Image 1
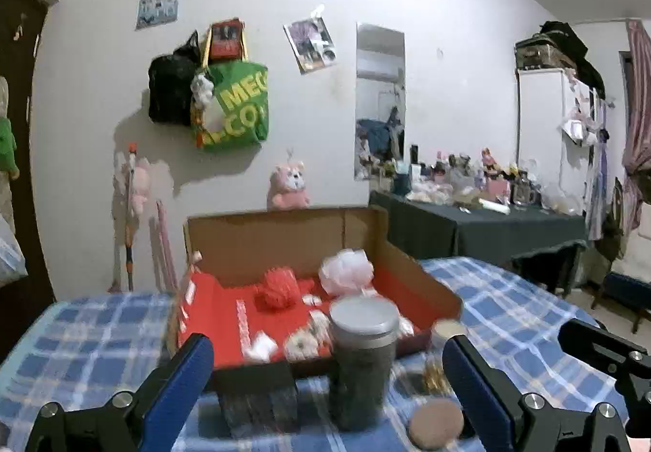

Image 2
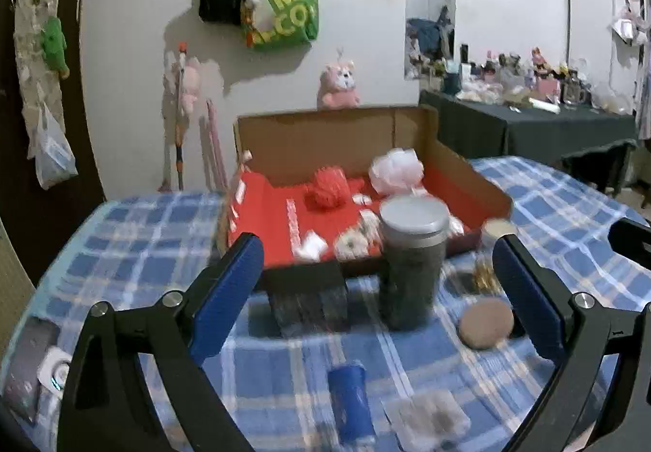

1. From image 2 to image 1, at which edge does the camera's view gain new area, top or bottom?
top
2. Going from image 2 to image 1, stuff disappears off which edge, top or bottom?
bottom
